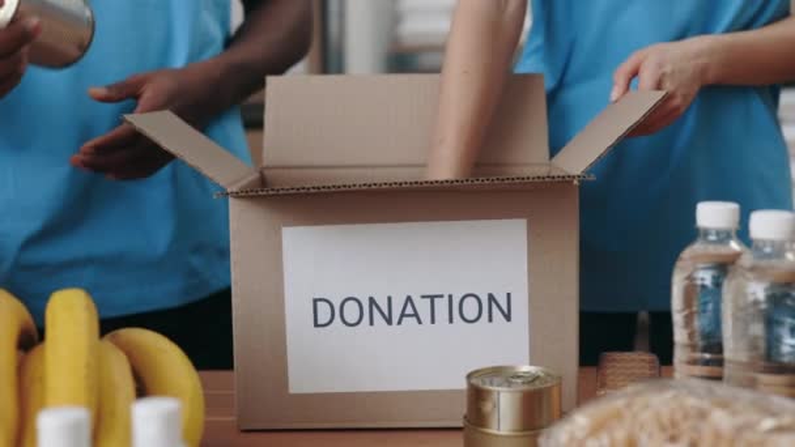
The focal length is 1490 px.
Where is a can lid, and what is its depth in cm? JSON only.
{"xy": [513, 399], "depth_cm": 142.2}
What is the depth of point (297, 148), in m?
1.744
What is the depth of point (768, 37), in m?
1.847
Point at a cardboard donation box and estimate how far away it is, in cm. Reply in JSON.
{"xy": [394, 251], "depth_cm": 161.1}
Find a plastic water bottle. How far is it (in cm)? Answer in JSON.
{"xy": [704, 290], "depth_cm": 155.8}
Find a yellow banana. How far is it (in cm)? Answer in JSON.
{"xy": [72, 350], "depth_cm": 133.8}
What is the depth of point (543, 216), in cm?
161.8
